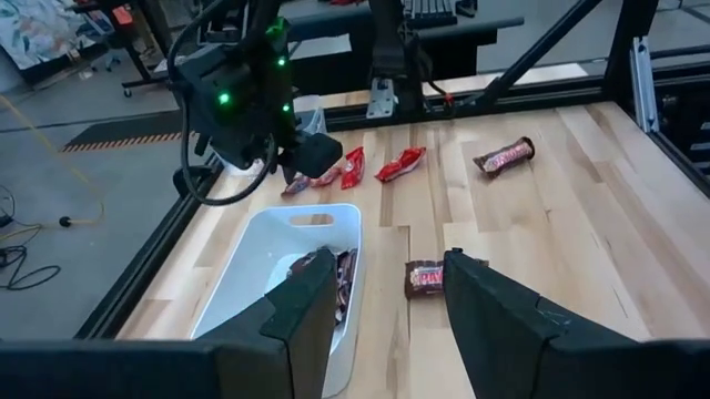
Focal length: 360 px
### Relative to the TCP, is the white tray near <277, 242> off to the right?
No

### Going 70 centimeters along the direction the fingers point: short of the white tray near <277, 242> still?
No

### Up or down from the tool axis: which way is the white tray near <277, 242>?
Down

